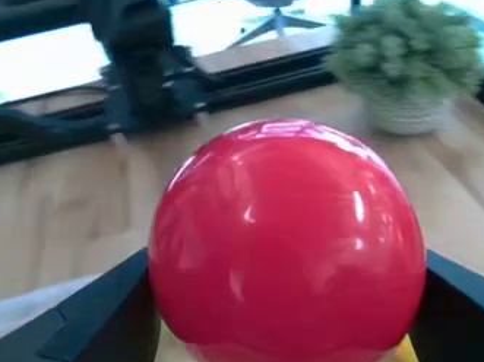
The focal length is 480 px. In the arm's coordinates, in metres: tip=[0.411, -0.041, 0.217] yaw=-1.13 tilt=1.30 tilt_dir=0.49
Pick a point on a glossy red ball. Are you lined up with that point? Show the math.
Glossy red ball: at (285, 245)
Spot straight below the gripper: (285, 268)
Gap right in the image ~ 0.001 m
Gap up in the image ~ -0.021 m (as if seen from straight overhead; perspective puts the point's pixel above the landing spot)
Image right, in the arm's axes = (cos(yaw), sin(yaw)) = (cos(-1.13), sin(-1.13)) = (0.427, -0.904)
Image up, in the arm's axes = (-sin(yaw), cos(yaw)) = (0.904, 0.427)
Move = gap right * image right + gap up * image up = 0.001 * (0.427, -0.904) + (-0.021) * (0.904, 0.427) = (-0.019, -0.010) m
New position = tip + move = (0.411, -0.041) + (-0.019, -0.010) = (0.392, -0.051) m
Length of the move = sqrt((-0.019)**2 + (-0.010)**2) = 0.021 m
Lined up (within 0.02 m)? 0.021 >= 0.02, so no
